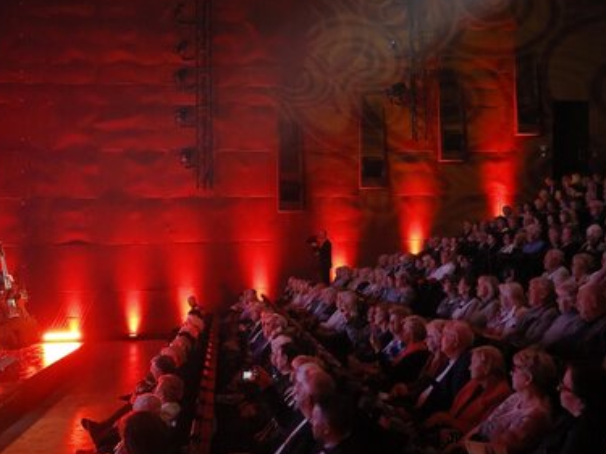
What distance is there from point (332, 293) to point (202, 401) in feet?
13.6

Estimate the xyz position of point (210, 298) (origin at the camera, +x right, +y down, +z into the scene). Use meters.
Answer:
(-1.40, 1.08, 12.29)

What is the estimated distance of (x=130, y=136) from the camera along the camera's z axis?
40.1 feet

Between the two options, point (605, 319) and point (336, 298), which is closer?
point (605, 319)

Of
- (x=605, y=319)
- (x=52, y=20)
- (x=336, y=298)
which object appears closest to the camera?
(x=605, y=319)

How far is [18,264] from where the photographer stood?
12.0 metres

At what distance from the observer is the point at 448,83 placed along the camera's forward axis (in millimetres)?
12410

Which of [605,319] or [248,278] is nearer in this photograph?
[605,319]

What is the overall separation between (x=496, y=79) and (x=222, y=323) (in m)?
5.97

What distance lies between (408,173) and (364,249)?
139 centimetres

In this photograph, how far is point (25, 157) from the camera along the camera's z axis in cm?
1209

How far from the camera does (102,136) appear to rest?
12.2 meters

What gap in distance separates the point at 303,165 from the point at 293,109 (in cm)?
91

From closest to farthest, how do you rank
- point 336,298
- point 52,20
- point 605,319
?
1. point 605,319
2. point 336,298
3. point 52,20

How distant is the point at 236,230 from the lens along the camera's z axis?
1234cm

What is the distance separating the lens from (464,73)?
12.5 metres

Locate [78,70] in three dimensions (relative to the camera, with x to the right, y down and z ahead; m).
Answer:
(-3.43, -2.41, 12.14)

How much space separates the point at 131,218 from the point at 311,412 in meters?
9.55

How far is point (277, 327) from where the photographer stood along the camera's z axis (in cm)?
589

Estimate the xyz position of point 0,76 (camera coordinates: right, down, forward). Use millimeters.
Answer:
(-4560, -2284, 12057)

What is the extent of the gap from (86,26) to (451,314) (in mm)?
7892

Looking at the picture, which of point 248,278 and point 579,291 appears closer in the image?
point 579,291

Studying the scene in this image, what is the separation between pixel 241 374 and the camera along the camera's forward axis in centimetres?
560
